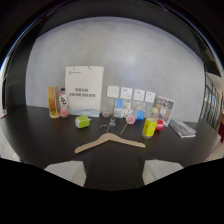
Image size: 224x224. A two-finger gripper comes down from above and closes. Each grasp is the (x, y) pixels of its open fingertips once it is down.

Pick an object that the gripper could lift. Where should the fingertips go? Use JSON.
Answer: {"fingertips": [[74, 122], [89, 124]]}

